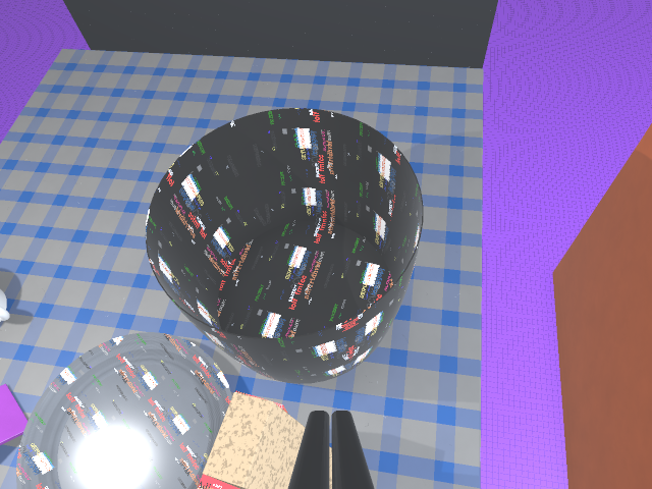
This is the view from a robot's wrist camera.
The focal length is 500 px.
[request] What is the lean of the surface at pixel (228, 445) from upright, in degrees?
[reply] 75
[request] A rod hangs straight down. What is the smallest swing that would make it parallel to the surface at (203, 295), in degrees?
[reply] 8
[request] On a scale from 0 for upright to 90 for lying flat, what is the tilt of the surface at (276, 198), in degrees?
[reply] 8
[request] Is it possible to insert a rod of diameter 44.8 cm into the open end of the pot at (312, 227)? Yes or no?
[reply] no
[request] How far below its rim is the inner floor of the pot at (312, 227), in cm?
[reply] 18.4
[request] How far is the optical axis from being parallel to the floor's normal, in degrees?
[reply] 31
